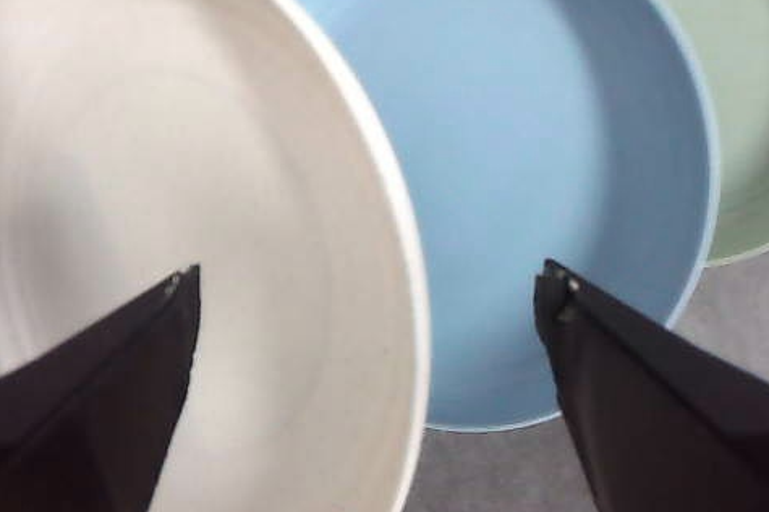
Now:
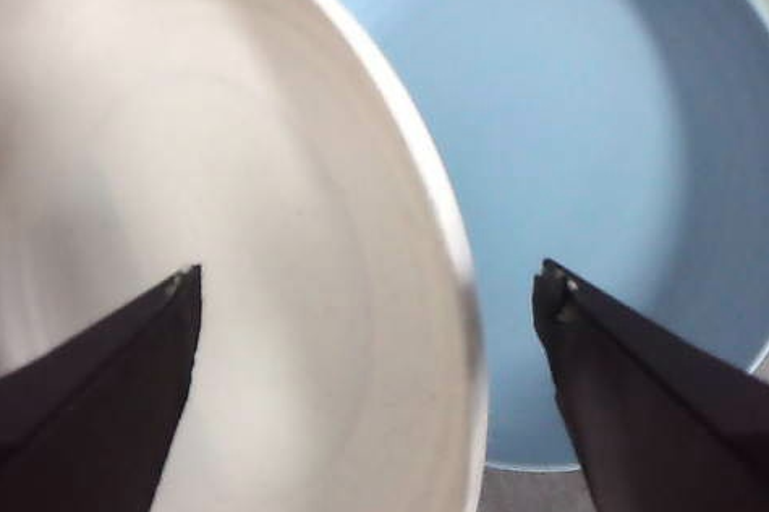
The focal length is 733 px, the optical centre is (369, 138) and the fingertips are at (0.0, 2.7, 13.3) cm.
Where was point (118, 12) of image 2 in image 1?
[99, 13]
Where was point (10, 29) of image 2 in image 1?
out of view
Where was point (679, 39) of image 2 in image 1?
[601, 45]
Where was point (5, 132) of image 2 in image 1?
out of view
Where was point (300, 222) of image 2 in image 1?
[266, 207]
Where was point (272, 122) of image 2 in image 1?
[240, 114]
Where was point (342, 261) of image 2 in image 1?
[305, 235]
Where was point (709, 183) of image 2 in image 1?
[627, 176]
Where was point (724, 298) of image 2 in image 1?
[638, 277]
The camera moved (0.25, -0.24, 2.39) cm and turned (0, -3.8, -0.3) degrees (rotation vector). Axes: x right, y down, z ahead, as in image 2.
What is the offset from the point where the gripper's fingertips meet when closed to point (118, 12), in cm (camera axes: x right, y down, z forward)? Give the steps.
Same point in image 1: (99, 13)
Lens distortion: small
Without the rotation = (99, 13) rotated by (0, 3.8, 0.3) degrees = (154, 14)
Parallax in x = 154 − 118 = 36 px
Pixels from centre = 154 − 369 = -215 px
Depth = (focal length × move right − pixels from centre × move ahead) ÷ parallax = (733 × 0.25 − (-215) × 2.39) ÷ 36 = (183.25 − (-513.85)) ÷ 36 = 697.1 ÷ 36 = 19.4 cm
Right of the camera = (x − centre x) × depth ÷ focal length = (118 − 369) × 19.4 ÷ 733 = -6.6 cm
Down from the camera = (y − centre y) × depth ÷ focal length = (12 − 138) × 19.4 ÷ 733 = -3.3 cm
From the fingertips = (right, down, depth) − fingertips = (-6.6, -3.3, 19.4) − (0.0, 2.7, 13.3) = (-6.6, -6.0, 6.1) cm
Between the fingers? no
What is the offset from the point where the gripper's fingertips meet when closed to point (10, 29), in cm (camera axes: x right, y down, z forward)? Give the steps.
Same point in image 1: out of view, so can't triangulate
Estimated depth ≈ 21.1 cm
Right of the camera = (x − centre x) × depth ÷ focal length = (10 − 369) × 21.1 ÷ 733 = -10.3 cm
Down from the camera = (y − centre y) × depth ÷ focal length = (29 − 138) × 21.1 ÷ 733 = -3.1 cm
From the fingertips = (right, down, depth) − fingertips = (-10.3, -3.1, 21.1) − (0.0, 2.7, 13.3) = (-10.3, -5.8, 7.8) cm
Between the fingers? no
